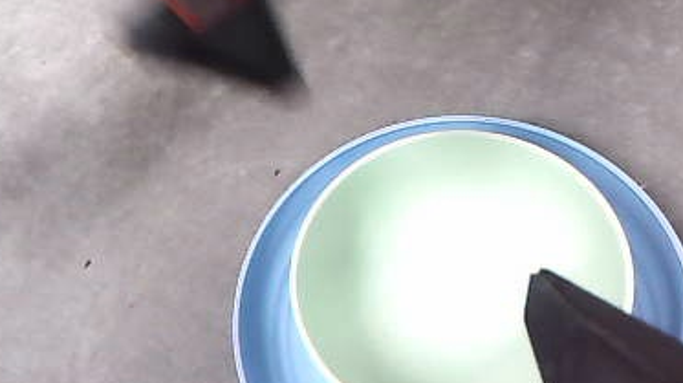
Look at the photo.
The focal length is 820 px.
the green bowl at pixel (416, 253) separation from fingertips (millimetres): 303
